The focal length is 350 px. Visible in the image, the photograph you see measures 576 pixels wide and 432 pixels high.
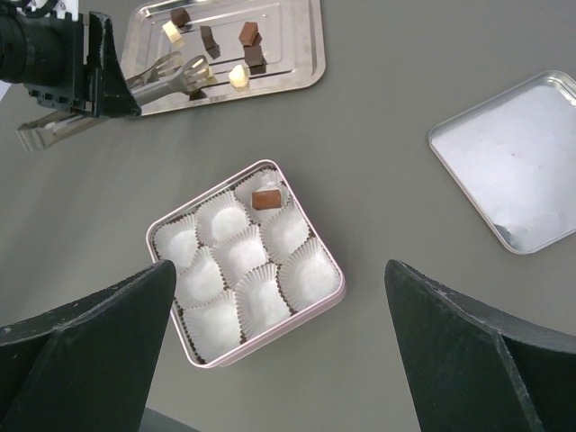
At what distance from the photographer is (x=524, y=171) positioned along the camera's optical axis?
411 mm

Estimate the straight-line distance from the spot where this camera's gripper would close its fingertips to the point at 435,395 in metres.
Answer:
0.07

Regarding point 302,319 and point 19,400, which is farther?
point 302,319

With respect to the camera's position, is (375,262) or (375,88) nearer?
(375,262)

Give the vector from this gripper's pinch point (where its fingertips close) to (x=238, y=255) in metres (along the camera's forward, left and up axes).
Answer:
(0.275, 0.056, -0.023)

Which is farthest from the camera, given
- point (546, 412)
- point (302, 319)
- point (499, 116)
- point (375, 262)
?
point (499, 116)

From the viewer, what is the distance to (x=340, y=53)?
527 millimetres

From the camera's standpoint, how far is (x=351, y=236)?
0.42 m

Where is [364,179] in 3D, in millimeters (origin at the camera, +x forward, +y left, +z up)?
(448, -98, 50)

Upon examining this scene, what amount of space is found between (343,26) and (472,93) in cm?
22.2

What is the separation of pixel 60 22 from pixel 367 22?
1.355 feet

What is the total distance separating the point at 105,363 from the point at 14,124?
72.2 centimetres

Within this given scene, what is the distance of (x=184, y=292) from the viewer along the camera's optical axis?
0.41 metres

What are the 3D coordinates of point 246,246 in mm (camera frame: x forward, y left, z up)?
(425, 50, -33)

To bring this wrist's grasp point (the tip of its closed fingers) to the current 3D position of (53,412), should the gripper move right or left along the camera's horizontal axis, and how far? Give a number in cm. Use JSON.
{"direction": "left", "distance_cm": 4.4}

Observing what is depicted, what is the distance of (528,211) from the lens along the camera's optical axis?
1.292 feet

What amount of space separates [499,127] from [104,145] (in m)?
0.57

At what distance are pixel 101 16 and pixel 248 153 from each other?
8.99 inches

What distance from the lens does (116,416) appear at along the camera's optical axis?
9.7 cm

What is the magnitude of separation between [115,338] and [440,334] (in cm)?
9.0

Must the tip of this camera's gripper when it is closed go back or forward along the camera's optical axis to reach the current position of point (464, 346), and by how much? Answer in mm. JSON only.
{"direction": "back", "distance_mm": 65}

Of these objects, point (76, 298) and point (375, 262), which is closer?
point (375, 262)

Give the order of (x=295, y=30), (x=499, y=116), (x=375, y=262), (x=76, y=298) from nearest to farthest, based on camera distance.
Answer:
(x=375, y=262) → (x=499, y=116) → (x=76, y=298) → (x=295, y=30)

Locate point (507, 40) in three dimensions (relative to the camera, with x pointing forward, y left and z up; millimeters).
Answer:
(476, -299, 245)

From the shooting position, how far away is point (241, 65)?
21.95 inches

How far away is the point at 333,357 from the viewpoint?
38.2 cm

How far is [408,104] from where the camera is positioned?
0.47 metres
